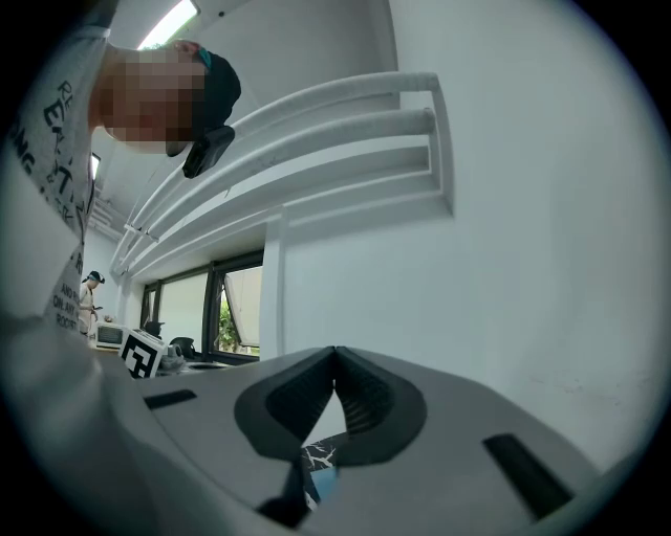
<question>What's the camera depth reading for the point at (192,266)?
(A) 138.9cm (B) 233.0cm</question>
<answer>(A) 138.9cm</answer>
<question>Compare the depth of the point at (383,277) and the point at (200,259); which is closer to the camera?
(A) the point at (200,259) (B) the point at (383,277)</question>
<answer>(B) the point at (383,277)</answer>
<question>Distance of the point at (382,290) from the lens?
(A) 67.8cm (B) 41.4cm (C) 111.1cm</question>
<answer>(A) 67.8cm</answer>
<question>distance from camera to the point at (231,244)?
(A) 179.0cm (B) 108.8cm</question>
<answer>(B) 108.8cm</answer>
